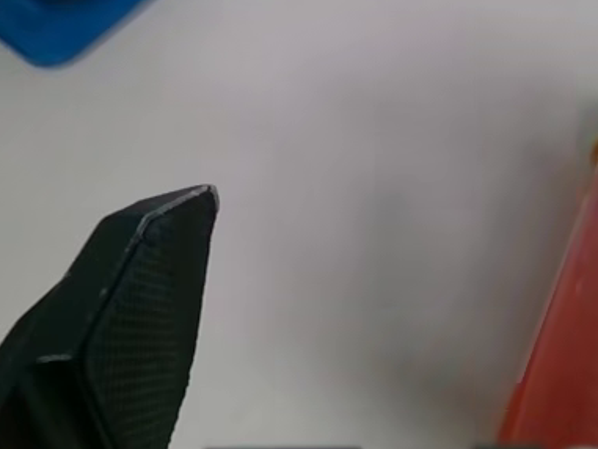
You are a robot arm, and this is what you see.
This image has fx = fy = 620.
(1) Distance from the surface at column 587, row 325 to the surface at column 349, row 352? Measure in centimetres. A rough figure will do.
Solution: about 6 cm
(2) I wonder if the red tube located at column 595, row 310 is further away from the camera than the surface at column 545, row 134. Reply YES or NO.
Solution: NO
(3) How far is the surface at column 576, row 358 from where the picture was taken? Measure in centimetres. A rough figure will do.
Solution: about 14 cm
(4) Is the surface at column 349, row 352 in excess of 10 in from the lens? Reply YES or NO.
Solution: NO
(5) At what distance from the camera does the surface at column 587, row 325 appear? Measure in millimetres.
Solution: about 138 mm
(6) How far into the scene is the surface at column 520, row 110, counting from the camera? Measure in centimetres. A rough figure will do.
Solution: about 19 cm
